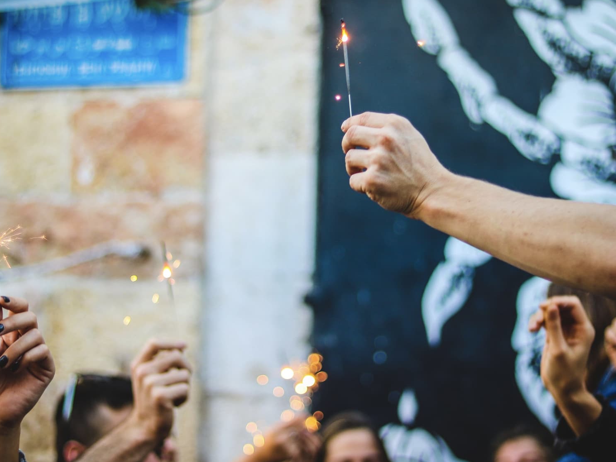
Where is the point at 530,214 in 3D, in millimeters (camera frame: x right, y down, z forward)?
(405, -31, 1080)

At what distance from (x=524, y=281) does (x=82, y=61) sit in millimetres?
2414

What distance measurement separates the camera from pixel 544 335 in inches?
105

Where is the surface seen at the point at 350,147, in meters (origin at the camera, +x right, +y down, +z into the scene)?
(0.09, -0.18, 1.23)

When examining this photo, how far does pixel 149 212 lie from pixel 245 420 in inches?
43.9

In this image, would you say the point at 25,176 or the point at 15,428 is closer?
the point at 15,428

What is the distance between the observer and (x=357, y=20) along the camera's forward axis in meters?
2.82

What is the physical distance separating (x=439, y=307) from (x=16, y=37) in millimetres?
2545

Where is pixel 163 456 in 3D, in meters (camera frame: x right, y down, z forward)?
(-0.54, 0.85, 2.18)

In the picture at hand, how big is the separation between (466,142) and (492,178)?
0.69 feet

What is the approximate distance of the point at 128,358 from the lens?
2.78 metres

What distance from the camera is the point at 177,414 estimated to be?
2.78 metres

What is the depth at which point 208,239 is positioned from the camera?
2860 millimetres

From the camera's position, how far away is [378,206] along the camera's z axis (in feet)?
9.17

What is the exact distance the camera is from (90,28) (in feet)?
9.66

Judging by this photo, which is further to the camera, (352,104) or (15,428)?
(352,104)

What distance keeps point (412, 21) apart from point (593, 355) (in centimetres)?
170

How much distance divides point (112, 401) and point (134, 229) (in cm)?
99

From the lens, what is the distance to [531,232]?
1057 mm

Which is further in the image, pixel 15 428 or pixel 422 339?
pixel 422 339

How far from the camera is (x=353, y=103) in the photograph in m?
2.59
